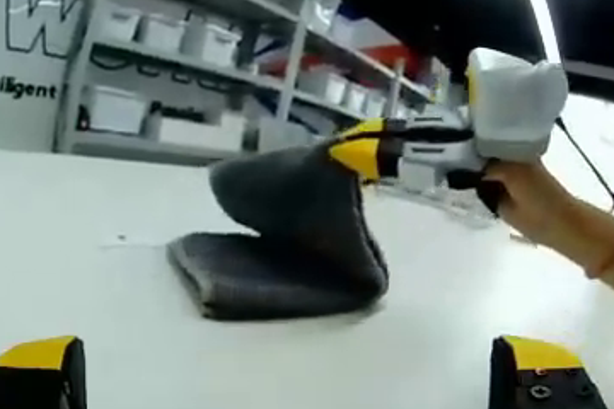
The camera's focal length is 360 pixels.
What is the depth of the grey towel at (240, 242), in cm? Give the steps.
Actual size ≈ 19.9 cm
Edges: (169, 254), (364, 222)
Apparent size = √((364 - 169)² + (254 - 222)²) = 198 px
Distance = focal length · actual size / apparent size = 360 · 19.9 / 198 = 36.2 cm
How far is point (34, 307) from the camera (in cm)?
20.8
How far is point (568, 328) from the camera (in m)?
0.336
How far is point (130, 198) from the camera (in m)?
0.581
